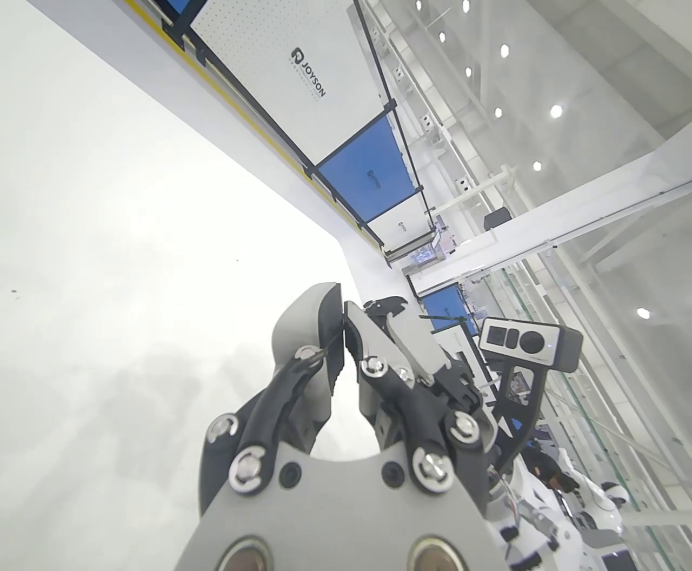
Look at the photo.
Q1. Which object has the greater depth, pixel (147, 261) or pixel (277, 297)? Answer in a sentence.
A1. When pixel (147, 261) and pixel (277, 297) are compared by camera distance, the farther is pixel (277, 297).

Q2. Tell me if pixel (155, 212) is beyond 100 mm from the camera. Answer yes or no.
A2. Yes

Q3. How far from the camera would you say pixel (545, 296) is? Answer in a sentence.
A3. Pixel (545, 296) appears at a camera distance of 4307 mm.

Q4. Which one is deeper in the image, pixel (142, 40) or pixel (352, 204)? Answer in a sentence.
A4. Of pixel (352, 204) and pixel (142, 40), the camera is farther from pixel (352, 204).

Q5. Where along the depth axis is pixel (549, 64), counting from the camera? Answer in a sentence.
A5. Pixel (549, 64) has a depth from the camera of 2699 mm.

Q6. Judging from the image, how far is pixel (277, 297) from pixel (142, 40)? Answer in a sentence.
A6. The real-world distance between pixel (277, 297) and pixel (142, 40) is approximately 1778 mm.

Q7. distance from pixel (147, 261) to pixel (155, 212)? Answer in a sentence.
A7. The distance from pixel (147, 261) to pixel (155, 212) is 65 mm.

